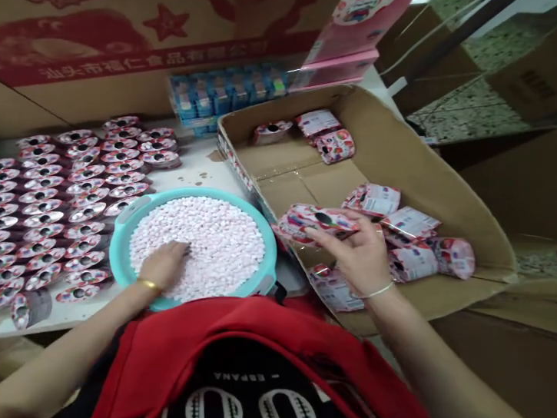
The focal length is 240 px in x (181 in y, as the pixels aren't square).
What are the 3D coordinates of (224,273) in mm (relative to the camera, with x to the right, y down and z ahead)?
(-103, 162, 461)

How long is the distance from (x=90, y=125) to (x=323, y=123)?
0.570 metres

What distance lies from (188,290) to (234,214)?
0.209 m

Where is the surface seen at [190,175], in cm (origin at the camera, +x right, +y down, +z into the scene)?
(-21.6, -11.0, 55.6)

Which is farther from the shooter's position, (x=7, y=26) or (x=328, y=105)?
(x=328, y=105)

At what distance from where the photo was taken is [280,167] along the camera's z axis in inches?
23.87

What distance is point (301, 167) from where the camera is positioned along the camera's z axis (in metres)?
0.624

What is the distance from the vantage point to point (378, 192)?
1.876 ft

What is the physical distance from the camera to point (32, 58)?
0.805 ft

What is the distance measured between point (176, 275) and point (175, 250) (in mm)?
54

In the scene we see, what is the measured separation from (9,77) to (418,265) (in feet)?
2.810

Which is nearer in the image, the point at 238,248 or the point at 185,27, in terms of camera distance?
the point at 185,27

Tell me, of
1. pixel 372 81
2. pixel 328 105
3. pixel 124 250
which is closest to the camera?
pixel 124 250

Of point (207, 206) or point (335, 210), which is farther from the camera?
point (207, 206)

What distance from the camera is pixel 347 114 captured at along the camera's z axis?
22.69 inches

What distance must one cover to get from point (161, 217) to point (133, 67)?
0.369m

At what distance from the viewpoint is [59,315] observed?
44.7cm

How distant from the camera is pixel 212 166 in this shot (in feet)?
1.867

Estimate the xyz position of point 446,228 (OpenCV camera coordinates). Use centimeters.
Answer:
(30.8, 4.6, 59.0)

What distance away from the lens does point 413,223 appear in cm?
56.1

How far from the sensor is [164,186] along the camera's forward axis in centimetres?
53.3

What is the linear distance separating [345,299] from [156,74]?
639 millimetres

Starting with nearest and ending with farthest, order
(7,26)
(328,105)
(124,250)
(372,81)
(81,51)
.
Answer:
(7,26) < (81,51) < (124,250) < (328,105) < (372,81)
